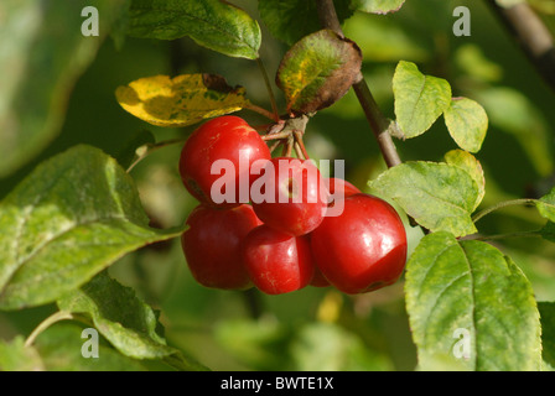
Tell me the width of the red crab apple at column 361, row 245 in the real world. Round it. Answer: 0.03 metres.
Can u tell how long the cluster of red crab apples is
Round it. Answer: 0.07 metres.
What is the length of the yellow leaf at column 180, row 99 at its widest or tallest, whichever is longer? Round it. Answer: 0.04 metres.
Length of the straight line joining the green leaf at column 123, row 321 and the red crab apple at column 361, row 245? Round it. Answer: 0.07 metres.
